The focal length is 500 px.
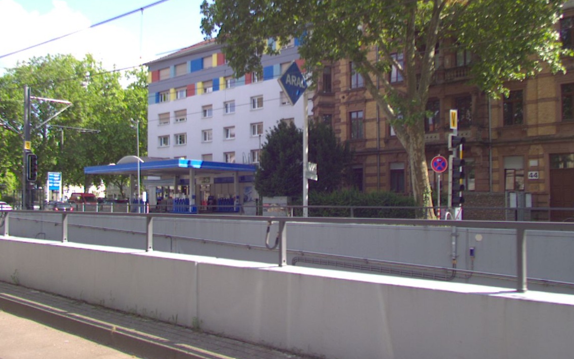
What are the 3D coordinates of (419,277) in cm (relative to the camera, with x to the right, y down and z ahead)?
(307, 223, 1197)

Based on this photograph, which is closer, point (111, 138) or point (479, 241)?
point (479, 241)

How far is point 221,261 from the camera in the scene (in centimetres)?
1595

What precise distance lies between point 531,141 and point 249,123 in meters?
31.1

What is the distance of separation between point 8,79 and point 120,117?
1586 cm

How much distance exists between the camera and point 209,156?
191 feet

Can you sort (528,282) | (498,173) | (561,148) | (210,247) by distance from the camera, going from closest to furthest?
1. (528,282)
2. (210,247)
3. (561,148)
4. (498,173)

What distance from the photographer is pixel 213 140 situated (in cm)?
5760

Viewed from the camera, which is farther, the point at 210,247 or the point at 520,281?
the point at 210,247

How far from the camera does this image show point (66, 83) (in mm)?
64374

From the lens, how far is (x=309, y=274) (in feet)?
45.4

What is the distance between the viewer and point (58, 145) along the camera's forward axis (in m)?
76.9

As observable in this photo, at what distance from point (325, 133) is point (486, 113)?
9512 mm

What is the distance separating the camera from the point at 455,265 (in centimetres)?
1147

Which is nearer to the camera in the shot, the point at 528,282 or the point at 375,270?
the point at 528,282

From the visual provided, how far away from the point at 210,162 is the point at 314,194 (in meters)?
29.8

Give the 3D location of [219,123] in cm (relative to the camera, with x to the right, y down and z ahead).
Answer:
(-778, -616, 5717)

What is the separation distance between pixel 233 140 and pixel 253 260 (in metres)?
41.3

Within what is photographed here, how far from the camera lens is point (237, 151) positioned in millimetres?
55282

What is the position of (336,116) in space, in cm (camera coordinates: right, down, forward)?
(356, -442, 3685)

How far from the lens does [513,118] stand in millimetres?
29968

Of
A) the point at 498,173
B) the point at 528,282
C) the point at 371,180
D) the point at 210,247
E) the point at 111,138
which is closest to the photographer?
the point at 528,282

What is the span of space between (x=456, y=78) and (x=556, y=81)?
5113mm
